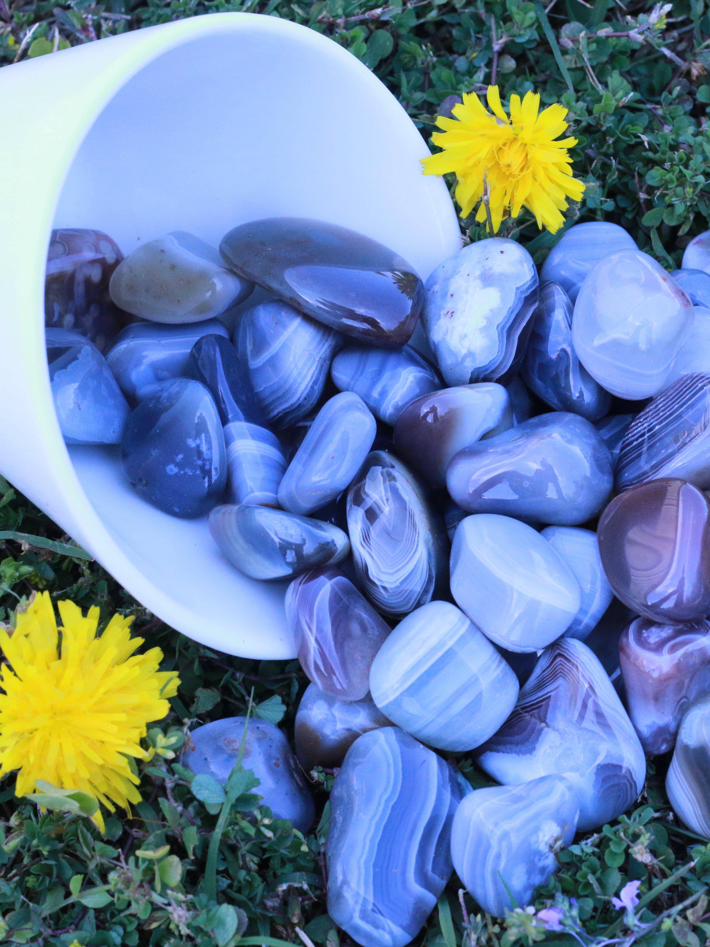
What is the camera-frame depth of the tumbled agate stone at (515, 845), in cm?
30.6
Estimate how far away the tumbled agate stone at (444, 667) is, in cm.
31.7
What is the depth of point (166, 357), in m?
0.344
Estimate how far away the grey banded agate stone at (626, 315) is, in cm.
33.2
